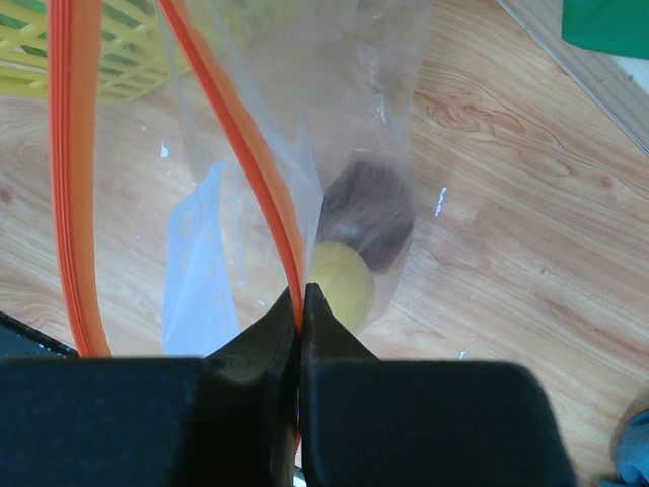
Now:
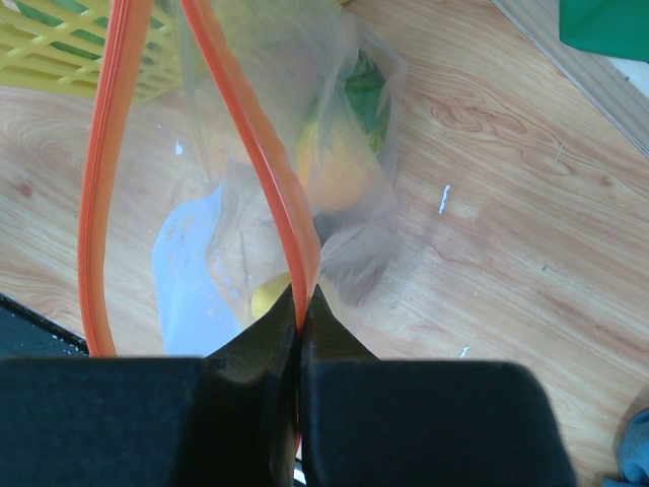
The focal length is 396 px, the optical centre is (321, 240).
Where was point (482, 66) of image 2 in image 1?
[479, 63]
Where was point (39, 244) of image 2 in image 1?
[21, 251]
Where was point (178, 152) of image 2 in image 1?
[164, 155]
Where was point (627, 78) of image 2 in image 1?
[630, 77]
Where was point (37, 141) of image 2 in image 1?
[14, 144]
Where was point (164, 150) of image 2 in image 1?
[149, 153]
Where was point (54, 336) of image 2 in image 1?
[40, 345]
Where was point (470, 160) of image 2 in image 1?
[466, 161]
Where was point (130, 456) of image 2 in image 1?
on the gripper
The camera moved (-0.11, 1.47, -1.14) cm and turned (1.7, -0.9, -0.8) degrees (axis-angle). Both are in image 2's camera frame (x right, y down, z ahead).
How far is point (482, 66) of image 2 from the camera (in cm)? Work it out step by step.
In image 1: (479, 63)
Lens distortion: small
Corrected for the turn = (479, 63) rotated by (-1.7, 0.9, 0.8) degrees = (487, 78)
Disparity in y = 78 - 66 = 12 px
Pixels from centre = 78 - 240 = -162 px
Depth = (focal length × move down - pixels from centre × move ahead) / disparity = (396 × 1.47 - (-162) × (-1.14)) / 12 = (582.12 - 184.68) / 12 = 397.44 / 12 = 33.1 cm
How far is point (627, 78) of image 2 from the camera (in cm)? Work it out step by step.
In image 1: (630, 77)
Lens distortion: small
Corrected for the turn = (630, 77) rotated by (-1.7, 0.9, 0.8) degrees = (639, 93)
Disparity in y = 93 - 78 = 15 px
Pixels from centre = 93 - 240 = -147 px
Depth = (focal length × move down - pixels from centre × move ahead) / disparity = (396 × 1.47 - (-147) × (-1.14)) / 15 = (582.12 - 167.58) / 15 = 414.54 / 15 = 27.6 cm
